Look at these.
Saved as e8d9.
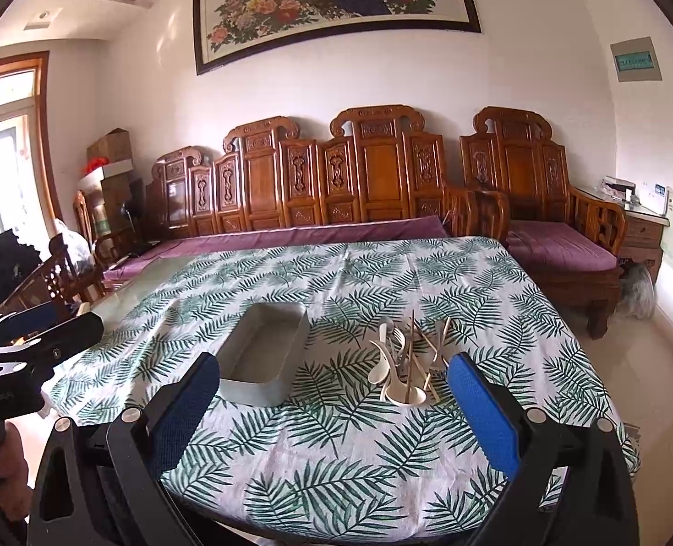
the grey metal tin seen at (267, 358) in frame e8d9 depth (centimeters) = 47
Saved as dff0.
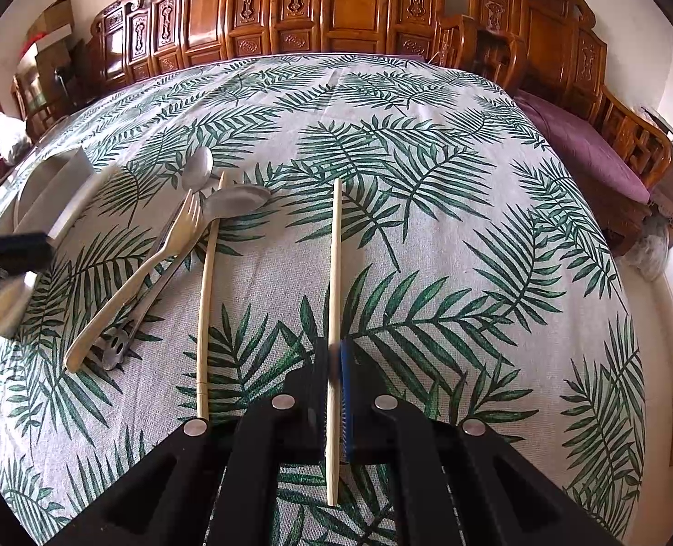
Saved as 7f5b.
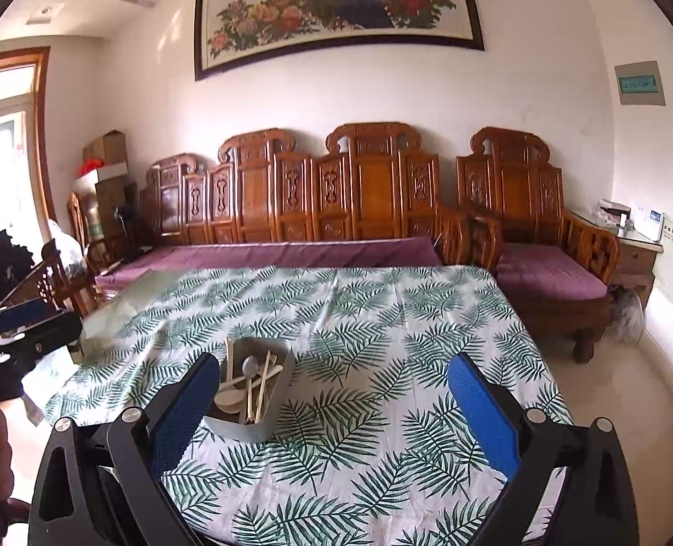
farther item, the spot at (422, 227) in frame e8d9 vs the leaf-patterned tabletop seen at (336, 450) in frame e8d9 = spot at (422, 227) in frame e8d9
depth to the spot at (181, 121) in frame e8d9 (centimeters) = 158
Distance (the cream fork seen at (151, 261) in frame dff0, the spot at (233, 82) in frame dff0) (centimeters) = 38
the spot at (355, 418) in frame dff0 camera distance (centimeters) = 8
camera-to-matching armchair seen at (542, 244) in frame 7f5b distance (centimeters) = 132
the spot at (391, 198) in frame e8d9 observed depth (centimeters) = 148
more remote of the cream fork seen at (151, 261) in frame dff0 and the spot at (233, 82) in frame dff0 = spot at (233, 82) in frame dff0
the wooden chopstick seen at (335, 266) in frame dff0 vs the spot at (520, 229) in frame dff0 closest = wooden chopstick seen at (335, 266) in frame dff0
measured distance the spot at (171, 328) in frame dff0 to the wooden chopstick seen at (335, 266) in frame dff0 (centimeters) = 10
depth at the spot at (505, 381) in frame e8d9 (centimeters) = 35
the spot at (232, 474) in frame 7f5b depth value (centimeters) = 32
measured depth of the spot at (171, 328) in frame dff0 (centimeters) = 14
